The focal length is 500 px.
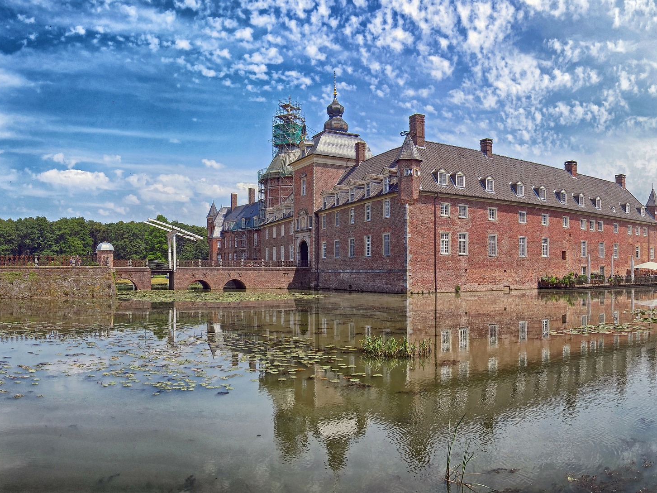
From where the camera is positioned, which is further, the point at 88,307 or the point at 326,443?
the point at 88,307

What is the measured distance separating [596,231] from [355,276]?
2358cm

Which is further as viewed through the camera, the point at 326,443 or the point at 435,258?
the point at 435,258

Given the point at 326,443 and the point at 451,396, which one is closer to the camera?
the point at 326,443

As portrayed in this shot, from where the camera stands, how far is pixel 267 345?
12.4m

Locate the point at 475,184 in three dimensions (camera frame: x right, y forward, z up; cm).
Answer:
(1066, 3764, 453)

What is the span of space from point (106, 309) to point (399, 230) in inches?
754

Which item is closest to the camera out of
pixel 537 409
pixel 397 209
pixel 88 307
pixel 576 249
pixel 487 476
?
pixel 487 476

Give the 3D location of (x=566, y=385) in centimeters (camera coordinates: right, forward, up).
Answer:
(391, 861, -228)

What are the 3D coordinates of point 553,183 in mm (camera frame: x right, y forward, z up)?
(19418, 45164, 5490)

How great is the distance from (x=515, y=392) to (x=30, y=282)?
29877mm

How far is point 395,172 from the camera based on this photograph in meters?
34.9

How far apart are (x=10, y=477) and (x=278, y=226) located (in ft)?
167

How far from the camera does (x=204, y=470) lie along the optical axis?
509 centimetres

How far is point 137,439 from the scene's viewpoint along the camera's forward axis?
5.88m

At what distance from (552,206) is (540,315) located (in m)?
25.3

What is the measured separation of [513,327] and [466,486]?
38.6ft

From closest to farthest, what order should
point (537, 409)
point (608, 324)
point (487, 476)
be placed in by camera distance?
point (487, 476) < point (537, 409) < point (608, 324)

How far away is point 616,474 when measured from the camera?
5.22 metres

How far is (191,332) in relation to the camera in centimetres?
1471

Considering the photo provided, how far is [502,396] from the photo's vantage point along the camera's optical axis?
777cm

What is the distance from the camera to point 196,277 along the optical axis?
132ft

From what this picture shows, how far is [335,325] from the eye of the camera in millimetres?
16291
